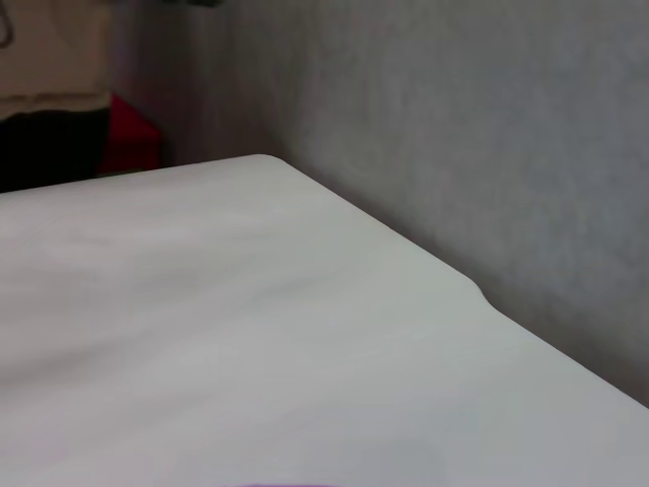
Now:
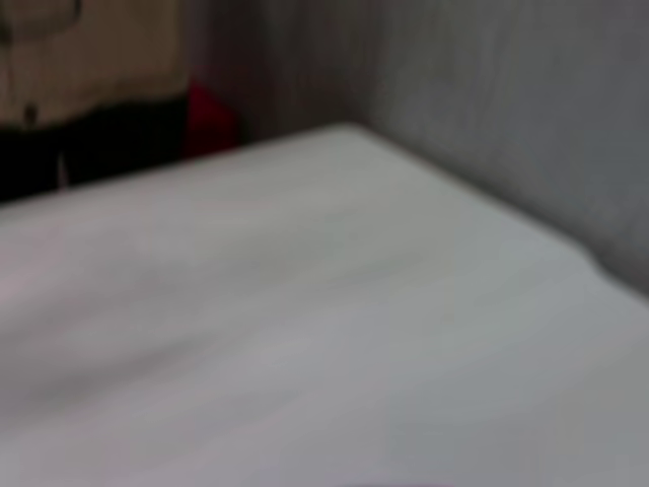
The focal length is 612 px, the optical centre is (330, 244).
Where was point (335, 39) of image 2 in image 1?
[260, 69]
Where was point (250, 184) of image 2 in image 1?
[167, 203]
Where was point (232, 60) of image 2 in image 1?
[158, 78]
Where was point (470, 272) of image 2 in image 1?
[372, 299]
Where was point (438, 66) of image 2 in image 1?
[354, 104]
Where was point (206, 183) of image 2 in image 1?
[122, 199]
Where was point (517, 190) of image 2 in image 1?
[420, 224]
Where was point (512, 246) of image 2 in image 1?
[413, 276]
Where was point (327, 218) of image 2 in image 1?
[241, 241]
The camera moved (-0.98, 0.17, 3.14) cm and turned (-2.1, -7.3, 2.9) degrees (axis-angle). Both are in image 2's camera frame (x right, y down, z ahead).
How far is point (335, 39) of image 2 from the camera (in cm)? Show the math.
Same point in image 1: (260, 69)
Lens distortion: small
With the camera's turn undone = (260, 69) rotated by (2.1, 7.3, -2.9) degrees = (329, 48)
Disparity in y = 48 - 39 = 9 px, too small to triangulate
Estimated depth ≈ 92.2 cm
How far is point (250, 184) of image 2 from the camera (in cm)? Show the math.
Same point in image 1: (167, 203)
Lens distortion: small
With the camera's turn undone = (167, 203) rotated by (2.1, 7.3, -2.9) degrees = (245, 188)
Disparity in x = 245 - 250 = -5 px, too small to triangulate
Estimated depth ≈ 75.5 cm
